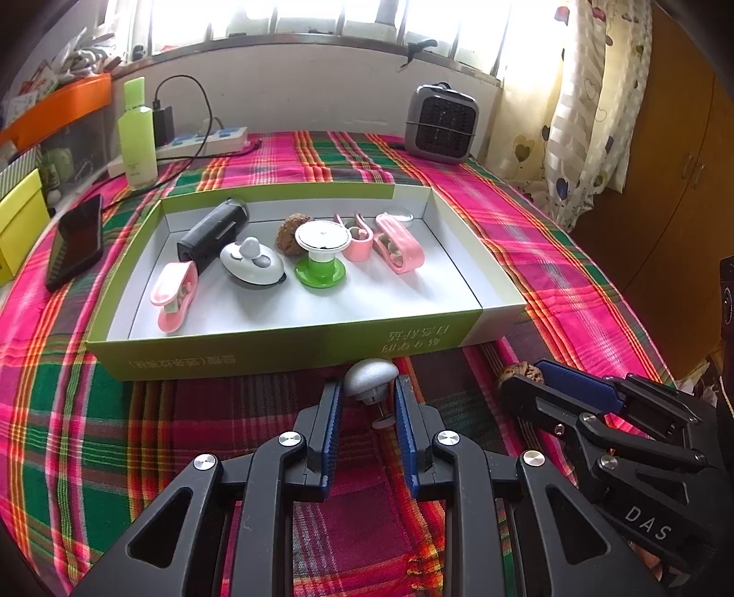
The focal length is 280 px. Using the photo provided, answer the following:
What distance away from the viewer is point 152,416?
10.6 cm

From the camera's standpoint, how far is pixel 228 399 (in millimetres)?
123

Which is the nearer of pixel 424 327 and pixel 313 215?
pixel 424 327

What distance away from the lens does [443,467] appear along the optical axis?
7.0 cm

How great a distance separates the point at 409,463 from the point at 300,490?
1.26 inches

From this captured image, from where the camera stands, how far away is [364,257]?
0.201m

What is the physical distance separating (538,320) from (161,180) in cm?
45.4

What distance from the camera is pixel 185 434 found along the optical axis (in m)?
0.105

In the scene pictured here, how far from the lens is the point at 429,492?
6.5cm

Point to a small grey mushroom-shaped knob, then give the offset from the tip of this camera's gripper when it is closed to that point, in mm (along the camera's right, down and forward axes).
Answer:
(370, 378), offset (2, -7, -16)

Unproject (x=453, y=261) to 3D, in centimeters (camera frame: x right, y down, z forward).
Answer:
(7.1, -4.2, 22.1)

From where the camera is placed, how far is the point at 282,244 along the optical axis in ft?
0.599

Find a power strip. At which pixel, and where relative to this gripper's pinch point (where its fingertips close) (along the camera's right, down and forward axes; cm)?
(226, 143), offset (-21.1, -28.9, 20.2)

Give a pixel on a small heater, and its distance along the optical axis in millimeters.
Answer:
[441, 124], 370 millimeters

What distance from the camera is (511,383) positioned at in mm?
120

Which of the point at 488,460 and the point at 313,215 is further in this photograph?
the point at 313,215

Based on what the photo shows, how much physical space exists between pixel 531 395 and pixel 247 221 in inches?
8.79

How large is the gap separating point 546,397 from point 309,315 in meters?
0.133

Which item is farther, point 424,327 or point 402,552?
point 424,327

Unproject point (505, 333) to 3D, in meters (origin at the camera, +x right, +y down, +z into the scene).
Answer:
(0.090, 0.014, 0.169)

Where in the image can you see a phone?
(76,241)

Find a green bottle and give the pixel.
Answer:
[136,138]
